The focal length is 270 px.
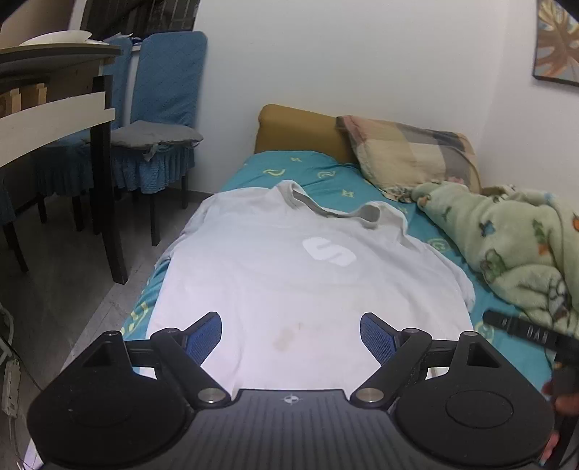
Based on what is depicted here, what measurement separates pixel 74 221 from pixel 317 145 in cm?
125.0

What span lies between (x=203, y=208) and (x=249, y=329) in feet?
1.11

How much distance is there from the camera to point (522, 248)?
1.477 ft

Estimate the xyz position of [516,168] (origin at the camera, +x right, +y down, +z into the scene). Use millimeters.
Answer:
(1008, -374, 847)

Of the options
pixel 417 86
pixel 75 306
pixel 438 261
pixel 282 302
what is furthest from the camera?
pixel 417 86

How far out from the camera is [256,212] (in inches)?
20.94

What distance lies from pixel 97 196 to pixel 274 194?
21.60 inches

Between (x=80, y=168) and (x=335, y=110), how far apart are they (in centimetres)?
116.5

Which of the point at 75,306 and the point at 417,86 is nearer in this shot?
the point at 75,306

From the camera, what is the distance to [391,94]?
104.1 cm

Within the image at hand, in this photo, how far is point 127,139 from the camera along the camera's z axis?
31.39 inches

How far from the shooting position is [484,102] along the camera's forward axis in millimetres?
977

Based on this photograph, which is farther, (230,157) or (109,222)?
(230,157)

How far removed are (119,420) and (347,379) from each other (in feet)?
0.87

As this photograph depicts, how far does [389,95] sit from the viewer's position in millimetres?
1045

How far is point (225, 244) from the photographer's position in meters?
0.43

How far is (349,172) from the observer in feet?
3.20

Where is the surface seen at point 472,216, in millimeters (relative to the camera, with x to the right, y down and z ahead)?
(477, -93, 591)

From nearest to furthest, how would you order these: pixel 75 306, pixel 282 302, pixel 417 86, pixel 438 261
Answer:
1. pixel 282 302
2. pixel 438 261
3. pixel 75 306
4. pixel 417 86

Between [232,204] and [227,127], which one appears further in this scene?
[227,127]

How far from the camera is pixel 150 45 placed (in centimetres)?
88.2

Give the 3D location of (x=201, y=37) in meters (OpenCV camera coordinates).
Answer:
(-0.426, -1.002, 0.905)

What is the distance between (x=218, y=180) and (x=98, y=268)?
74.6 centimetres
